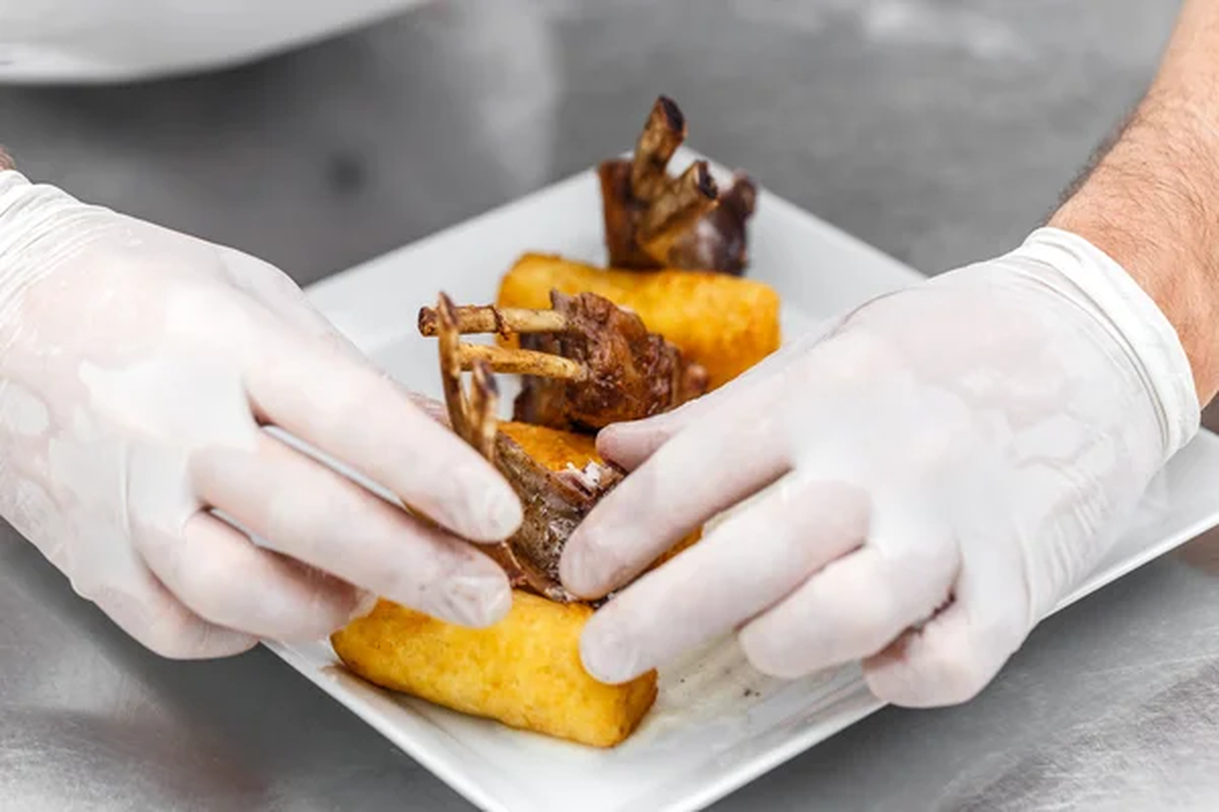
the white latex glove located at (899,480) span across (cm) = 9.7
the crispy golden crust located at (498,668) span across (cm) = 3.5
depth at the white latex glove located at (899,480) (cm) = 67.8
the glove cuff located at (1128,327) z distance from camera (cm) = 73.3
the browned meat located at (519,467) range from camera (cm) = 73.5
